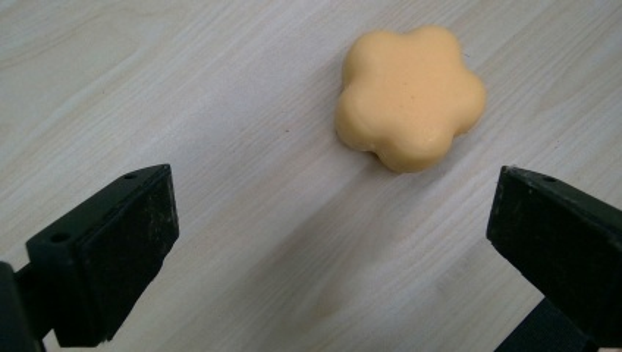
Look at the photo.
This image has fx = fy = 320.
The camera's distance to point 572,175 comes out to 16.6 cm.
The range from the camera to point 90,81 is 15.9 cm.
The range from the camera to point 263,106 is 16.2 cm.
Measured from the camera, point 549,138 is 16.8 cm away.
Point 478,272 appears at a camera distance of 15.7 cm.
From the viewpoint of this photo, point 220,198 is 15.5 cm away.
